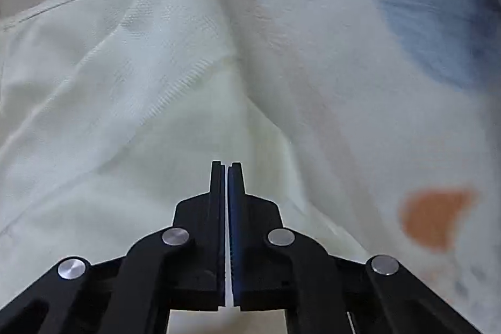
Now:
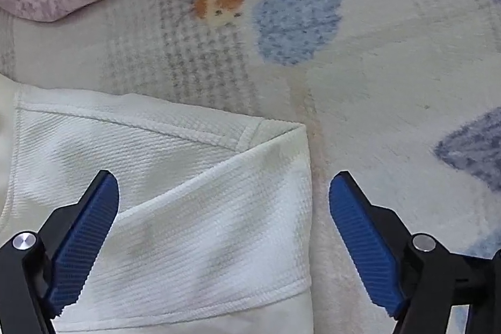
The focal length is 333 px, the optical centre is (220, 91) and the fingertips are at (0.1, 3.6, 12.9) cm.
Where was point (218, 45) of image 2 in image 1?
out of view
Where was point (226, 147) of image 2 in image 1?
out of view
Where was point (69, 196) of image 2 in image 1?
[46, 67]
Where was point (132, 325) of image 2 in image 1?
[104, 162]
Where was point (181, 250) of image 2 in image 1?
[135, 63]
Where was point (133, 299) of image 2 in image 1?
[102, 135]
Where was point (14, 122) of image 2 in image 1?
[2, 39]
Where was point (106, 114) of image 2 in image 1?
out of view
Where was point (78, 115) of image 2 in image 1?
[49, 8]
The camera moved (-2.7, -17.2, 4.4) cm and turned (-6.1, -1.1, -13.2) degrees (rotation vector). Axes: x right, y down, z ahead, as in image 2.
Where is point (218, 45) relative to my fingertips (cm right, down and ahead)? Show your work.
Match in image 1: out of view, so can't triangulate
Estimated depth ~ 24.2 cm
Right of the camera = (x - centre x) * depth / focal length = (218 - 220) * 24.2 / 333 = -0.1 cm
Down from the camera = (y - centre y) * depth / focal length = (45 - 91) * 24.2 / 333 = -3.3 cm
Offset = (right, down, depth) - fingertips = (-0.1, -3.3, 24.2) - (0.1, 3.6, 12.9) = (-0.2, -6.9, 11.3) cm
Between the fingers? no
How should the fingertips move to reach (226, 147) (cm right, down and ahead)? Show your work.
Match in image 1: out of view, so can't triangulate
Estimated depth ~ 21.7 cm
Right of the camera = (x - centre x) * depth / focal length = (226 - 220) * 21.7 / 333 = 0.4 cm
Down from the camera = (y - centre y) * depth / focal length = (147 - 91) * 21.7 / 333 = 3.6 cm
Offset = (right, down, depth) - fingertips = (0.4, 3.6, 21.7) - (0.1, 3.6, 12.9) = (0.3, 0.0, 8.8) cm
Between the fingers? no
